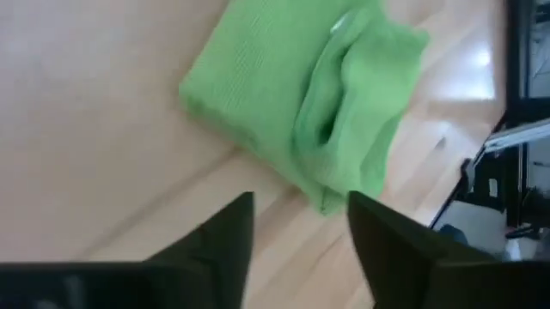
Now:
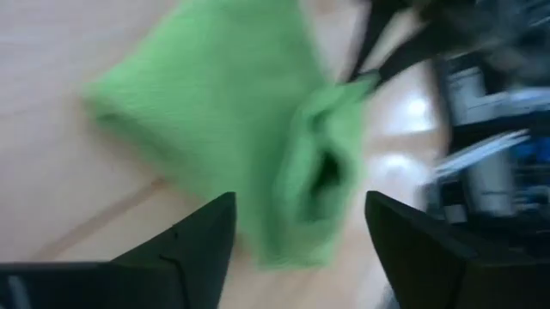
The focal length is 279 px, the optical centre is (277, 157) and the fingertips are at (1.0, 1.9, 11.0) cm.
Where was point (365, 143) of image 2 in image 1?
[419, 106]
